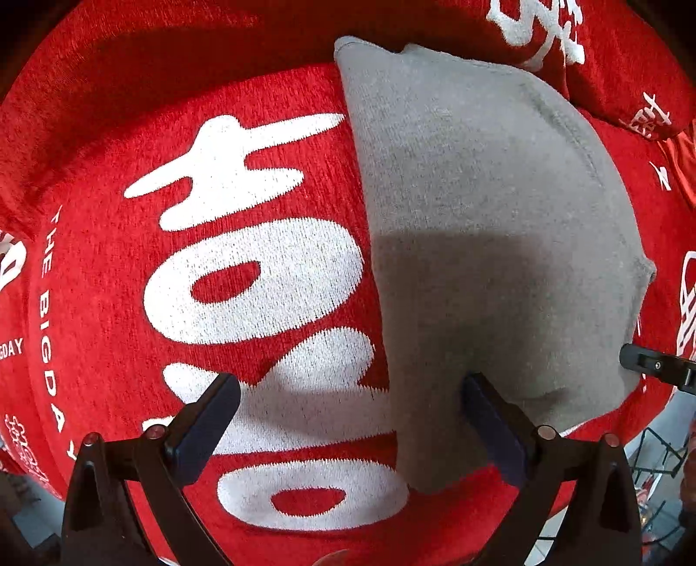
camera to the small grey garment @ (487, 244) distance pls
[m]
0.137 m
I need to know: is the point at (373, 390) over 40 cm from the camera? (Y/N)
N
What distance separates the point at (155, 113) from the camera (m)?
0.195 m
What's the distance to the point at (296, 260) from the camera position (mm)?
183 mm
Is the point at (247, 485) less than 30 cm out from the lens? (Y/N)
Y
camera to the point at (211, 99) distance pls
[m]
0.200 m
